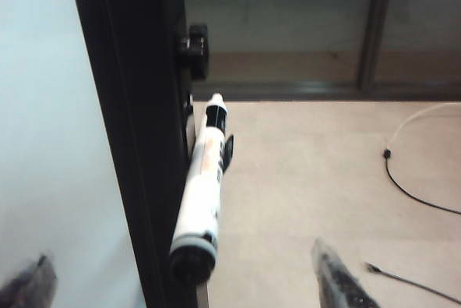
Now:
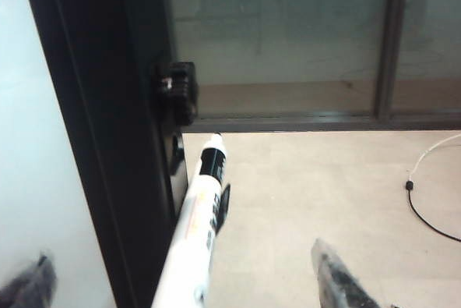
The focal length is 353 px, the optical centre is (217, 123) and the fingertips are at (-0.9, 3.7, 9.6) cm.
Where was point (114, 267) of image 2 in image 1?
[132, 210]
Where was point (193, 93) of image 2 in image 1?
[207, 54]
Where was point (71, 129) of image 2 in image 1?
[100, 85]
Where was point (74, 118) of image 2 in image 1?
[104, 72]
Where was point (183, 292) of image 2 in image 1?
[202, 211]
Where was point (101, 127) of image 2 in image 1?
[131, 81]
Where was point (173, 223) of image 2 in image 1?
[186, 163]
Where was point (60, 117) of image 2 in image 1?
[90, 75]
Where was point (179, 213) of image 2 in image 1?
[190, 155]
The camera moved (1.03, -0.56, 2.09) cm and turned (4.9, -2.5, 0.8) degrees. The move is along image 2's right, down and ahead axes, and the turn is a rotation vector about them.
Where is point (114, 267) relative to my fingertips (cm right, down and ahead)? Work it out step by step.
Same point in image 1: (132, 210)
Lens distortion: small
Without the rotation = (132, 210) rotated by (-4.9, 2.5, -0.8) degrees = (148, 243)
Parallax in x = 148 − 114 = 34 px
Pixels from centre = 148 − 217 = -69 px
Depth = (focal length × move right − pixels from centre × move ahead) / parallax = (353 × 1.03 − (-69) × 2.09) / 34 = (363.59 − (-144.21)) / 34 = 507.8 / 34 = 14.9 cm
Right of the camera = (x − centre x) × depth / focal length = (114 − 217) × 14.9 / 353 = -4.3 cm
Down from the camera = (y − centre y) × depth / focal length = (267 − 123) × 14.9 / 353 = 6.1 cm
From the fingertips = (right, down, depth) − fingertips = (-4.3, 6.1, 14.9) − (-0.9, 3.7, 9.6) = (-3.4, 2.4, 5.3) cm
Between the fingers? no
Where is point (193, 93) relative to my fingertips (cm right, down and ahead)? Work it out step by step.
Same point in image 1: (207, 54)
Lens distortion: small
Without the rotation = (207, 54) rotated by (-4.9, 2.5, -0.8) degrees = (222, 85)
Parallax in x = 222 − 193 = 29 px
Pixels from centre = 222 − 217 = 5 px
Depth = (focal length × move right − pixels from centre × move ahead) / parallax = (353 × 1.03 − 5 × 2.09) / 29 = (363.59 − 10.45) / 29 = 353.14 / 29 = 12.2 cm
Right of the camera = (x − centre x) × depth / focal length = (193 − 217) × 12.2 / 353 = -0.8 cm
Down from the camera = (y − centre y) × depth / focal length = (93 − 123) × 12.2 / 353 = -1.0 cm
From the fingertips = (right, down, depth) − fingertips = (-0.8, -1.0, 12.2) − (-0.9, 3.7, 9.6) = (0.1, -4.7, 2.6) cm
Between the fingers? no
